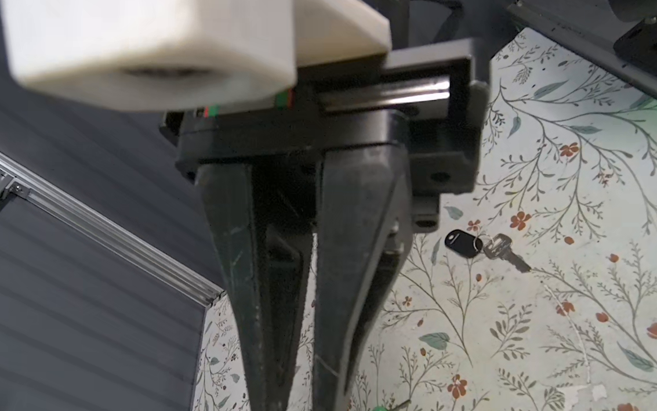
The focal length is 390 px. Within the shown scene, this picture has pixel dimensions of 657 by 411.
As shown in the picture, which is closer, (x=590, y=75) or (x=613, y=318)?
(x=613, y=318)

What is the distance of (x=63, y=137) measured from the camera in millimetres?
635

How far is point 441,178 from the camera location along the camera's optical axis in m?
0.145

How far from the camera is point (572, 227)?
14.87 inches

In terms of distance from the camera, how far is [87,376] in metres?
0.556

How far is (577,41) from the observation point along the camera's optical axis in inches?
19.83

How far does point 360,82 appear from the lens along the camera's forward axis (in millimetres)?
117

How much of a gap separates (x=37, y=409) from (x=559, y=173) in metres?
0.699

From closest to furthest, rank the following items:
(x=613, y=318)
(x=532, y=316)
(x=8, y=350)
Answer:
(x=613, y=318), (x=532, y=316), (x=8, y=350)

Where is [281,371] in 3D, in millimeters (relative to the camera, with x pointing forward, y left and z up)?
(128, 16, -53)

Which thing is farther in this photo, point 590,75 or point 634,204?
point 590,75

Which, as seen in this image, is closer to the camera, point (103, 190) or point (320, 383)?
point (320, 383)

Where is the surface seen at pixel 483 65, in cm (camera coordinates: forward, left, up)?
(11.2, -3.8, 3.2)

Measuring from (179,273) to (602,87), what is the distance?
73.9 cm

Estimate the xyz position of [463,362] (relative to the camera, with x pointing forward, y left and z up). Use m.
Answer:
(0.367, -0.120, -0.136)

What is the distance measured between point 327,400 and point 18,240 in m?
0.725

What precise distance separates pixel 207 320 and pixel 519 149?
61.2cm

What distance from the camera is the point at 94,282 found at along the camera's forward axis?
666 millimetres

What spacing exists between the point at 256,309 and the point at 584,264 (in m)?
0.328

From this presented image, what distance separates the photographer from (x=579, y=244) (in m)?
0.364

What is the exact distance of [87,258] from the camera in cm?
68.4

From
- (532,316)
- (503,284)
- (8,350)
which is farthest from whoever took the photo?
(8,350)

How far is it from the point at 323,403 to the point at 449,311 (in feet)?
1.070
